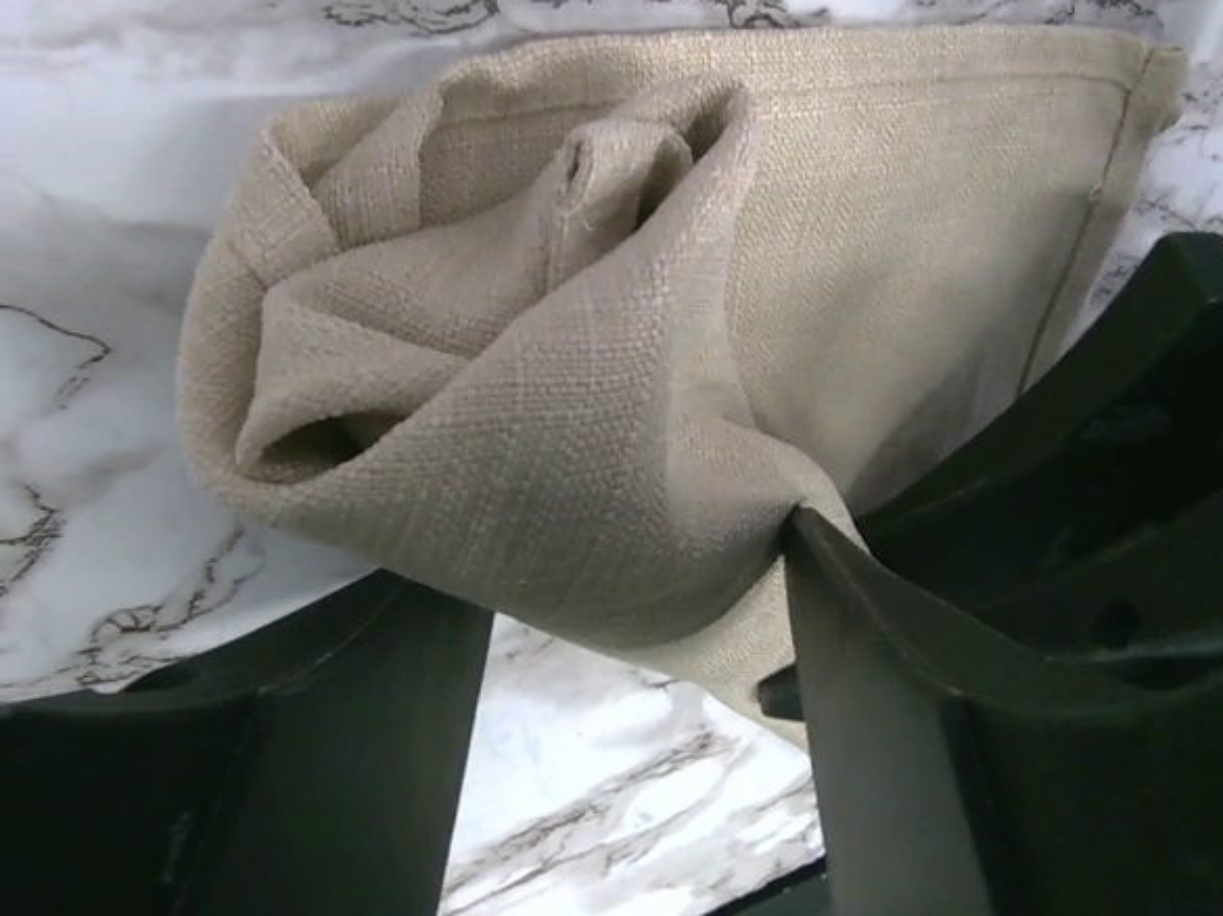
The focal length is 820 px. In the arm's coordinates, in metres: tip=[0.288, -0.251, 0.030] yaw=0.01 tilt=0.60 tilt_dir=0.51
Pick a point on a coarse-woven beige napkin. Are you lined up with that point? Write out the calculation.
Coarse-woven beige napkin: pixel (540, 321)
Spot straight below the gripper: (639, 527)
Error right in the image: about -0.023 m
Error up in the image: about 0.058 m
Image right, in the arm's axes = (cos(yaw), sin(yaw)) = (cos(0.01), sin(0.01)) = (1.000, 0.010)
Image up, in the arm's axes = (-sin(yaw), cos(yaw)) = (-0.010, 1.000)
Move = error right * image right + error up * image up = -0.023 * (1.000, 0.010) + 0.058 * (-0.010, 1.000) = (-0.024, 0.058) m
Goal = tip + move = (0.288, -0.251) + (-0.024, 0.058) = (0.264, -0.193) m
Length of the move = sqrt((-0.024)^2 + 0.058^2) = 0.063 m
Lined up (within 0.02 m)? 0.063 >= 0.02, so no
